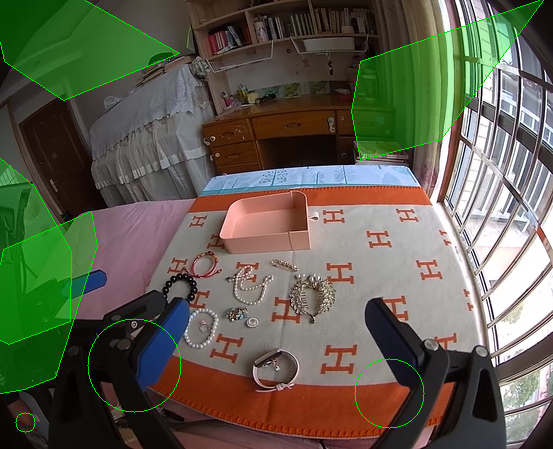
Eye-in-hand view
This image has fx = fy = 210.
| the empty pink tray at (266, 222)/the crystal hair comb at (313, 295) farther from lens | The empty pink tray |
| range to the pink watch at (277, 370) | 258 millimetres |
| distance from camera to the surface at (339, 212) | 458 millimetres |
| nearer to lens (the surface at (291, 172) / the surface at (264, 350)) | The surface at (264, 350) |
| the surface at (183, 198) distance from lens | 1538 millimetres |
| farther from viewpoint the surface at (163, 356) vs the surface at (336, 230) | The surface at (336, 230) |
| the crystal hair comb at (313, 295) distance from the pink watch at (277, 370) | 133 millimetres |
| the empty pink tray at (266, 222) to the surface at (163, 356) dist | 414 millimetres |
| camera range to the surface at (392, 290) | 306 millimetres |
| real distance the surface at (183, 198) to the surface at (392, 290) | 1596 millimetres |
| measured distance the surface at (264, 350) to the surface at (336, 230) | 267 millimetres |
